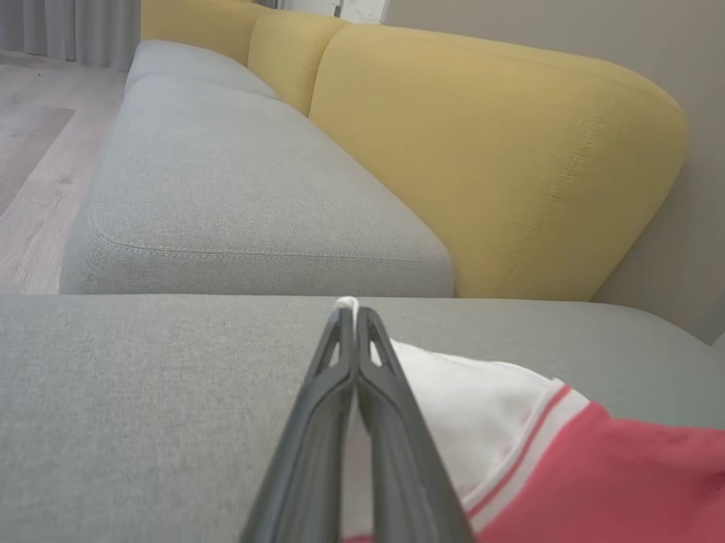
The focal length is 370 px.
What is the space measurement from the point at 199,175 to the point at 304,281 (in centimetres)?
23.1

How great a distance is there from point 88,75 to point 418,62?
2.71 metres

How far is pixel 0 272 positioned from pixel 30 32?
2.93 metres

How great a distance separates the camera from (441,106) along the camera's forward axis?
2.524ft

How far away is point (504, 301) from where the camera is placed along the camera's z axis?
0.48 metres

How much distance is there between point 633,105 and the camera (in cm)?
53.1

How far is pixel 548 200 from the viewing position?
22.66 inches

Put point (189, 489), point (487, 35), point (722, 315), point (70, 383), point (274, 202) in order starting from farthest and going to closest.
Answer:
point (487, 35), point (722, 315), point (274, 202), point (70, 383), point (189, 489)

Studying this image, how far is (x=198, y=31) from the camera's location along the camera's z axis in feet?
7.32

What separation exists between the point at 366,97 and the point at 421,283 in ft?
2.22

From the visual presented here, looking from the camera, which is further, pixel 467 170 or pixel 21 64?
pixel 21 64

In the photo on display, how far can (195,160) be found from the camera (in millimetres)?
579

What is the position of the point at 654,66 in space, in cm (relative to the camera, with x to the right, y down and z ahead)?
(56.8, -40.0, 72.0)

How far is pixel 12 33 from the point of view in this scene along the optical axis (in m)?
2.45

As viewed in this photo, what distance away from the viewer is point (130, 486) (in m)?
0.16

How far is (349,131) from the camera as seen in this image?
3.667 ft

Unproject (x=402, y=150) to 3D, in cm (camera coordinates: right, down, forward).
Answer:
(9.2, -28.2, 87.3)

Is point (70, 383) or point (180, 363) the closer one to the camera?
point (70, 383)

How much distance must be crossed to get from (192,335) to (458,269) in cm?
54.1

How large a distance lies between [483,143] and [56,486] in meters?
0.70

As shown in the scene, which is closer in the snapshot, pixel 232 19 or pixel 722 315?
pixel 722 315

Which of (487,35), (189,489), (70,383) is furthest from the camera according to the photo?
(487,35)

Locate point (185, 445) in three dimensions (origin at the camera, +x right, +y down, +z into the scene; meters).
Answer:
(-0.092, 0.091, 0.184)
